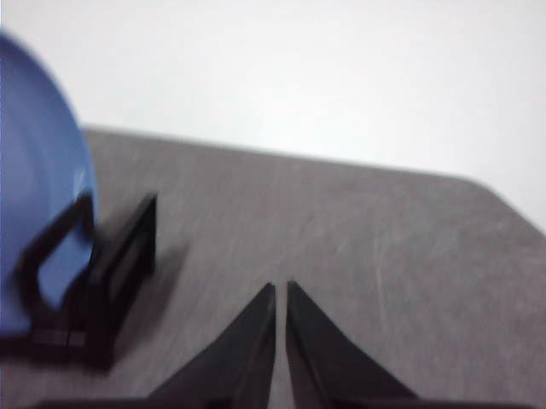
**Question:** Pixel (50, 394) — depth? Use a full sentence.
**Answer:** Looking through the camera, pixel (50, 394) is about 9.5 inches away.

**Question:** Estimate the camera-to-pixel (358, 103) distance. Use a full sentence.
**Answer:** The distance between the lens and pixel (358, 103) is 27.8 inches.

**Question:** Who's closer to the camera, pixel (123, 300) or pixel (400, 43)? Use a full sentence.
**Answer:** Weighing pixel (123, 300) against pixel (400, 43) for camera distance, the nearer is pixel (123, 300).

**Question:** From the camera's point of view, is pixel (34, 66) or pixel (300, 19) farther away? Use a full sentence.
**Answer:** Seen from the camera, of pixel (300, 19) and pixel (34, 66) the further one is pixel (300, 19).

